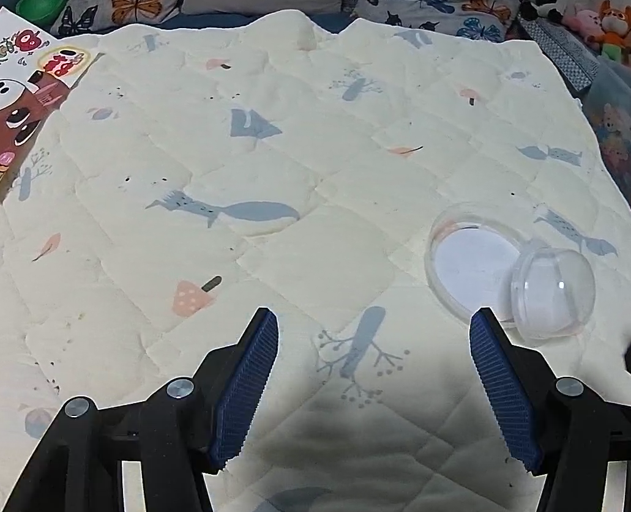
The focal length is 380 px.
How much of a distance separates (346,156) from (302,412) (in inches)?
7.58

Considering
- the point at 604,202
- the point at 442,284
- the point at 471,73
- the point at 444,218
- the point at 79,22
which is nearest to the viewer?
the point at 442,284

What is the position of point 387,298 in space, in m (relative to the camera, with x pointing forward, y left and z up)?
(0.223, -0.043, -0.026)

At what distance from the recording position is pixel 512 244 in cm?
25.3

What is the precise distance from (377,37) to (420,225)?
28.0 cm

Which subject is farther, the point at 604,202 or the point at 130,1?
the point at 130,1

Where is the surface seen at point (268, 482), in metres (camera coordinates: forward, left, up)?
(0.162, 0.027, -0.112)

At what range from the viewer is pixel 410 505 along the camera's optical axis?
15.7 cm

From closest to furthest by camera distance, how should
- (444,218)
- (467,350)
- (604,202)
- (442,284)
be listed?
(467,350)
(442,284)
(444,218)
(604,202)

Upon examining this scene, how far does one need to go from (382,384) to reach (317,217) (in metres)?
0.117

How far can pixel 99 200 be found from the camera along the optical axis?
246 mm

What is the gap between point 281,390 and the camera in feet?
0.618

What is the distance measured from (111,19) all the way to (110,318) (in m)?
1.359

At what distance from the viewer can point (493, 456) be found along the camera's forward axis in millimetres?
170

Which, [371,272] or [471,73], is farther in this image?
[471,73]

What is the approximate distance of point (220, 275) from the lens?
223 mm

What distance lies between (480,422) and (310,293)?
0.405ft

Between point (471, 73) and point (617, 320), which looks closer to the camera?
point (617, 320)

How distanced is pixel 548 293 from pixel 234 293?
0.691 ft

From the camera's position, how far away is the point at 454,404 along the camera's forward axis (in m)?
0.188

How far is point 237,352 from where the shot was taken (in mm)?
97

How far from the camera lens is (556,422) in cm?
6.3

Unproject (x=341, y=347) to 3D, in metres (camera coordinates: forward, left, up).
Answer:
(0.204, -0.013, -0.051)
